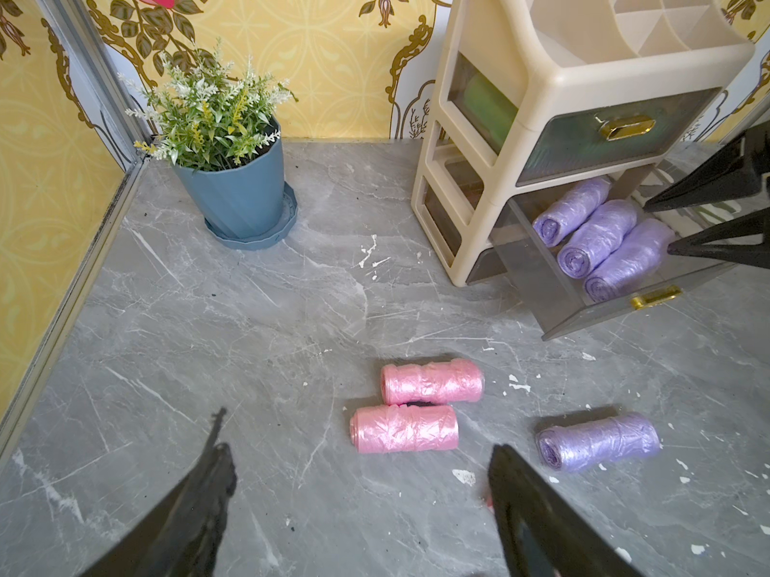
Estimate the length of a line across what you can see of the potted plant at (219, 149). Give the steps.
Real span ≈ 14.9 cm
Edge pixels: (182, 182), (287, 89)
Span in pixels = √((287 − 182)² + (182 − 89)²) = 140 px
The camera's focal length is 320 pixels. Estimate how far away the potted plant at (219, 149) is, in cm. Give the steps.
Depth = focal length × real span ÷ span in pixels = 320 × 14.9 ÷ 140 = 34.1 cm
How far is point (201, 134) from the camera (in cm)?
32.4
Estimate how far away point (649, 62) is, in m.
0.24
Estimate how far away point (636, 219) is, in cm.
33.7
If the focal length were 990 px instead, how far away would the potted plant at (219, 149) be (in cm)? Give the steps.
Depth = focal length × real span ÷ span in pixels = 990 × 14.9 ÷ 140 = 105.4 cm
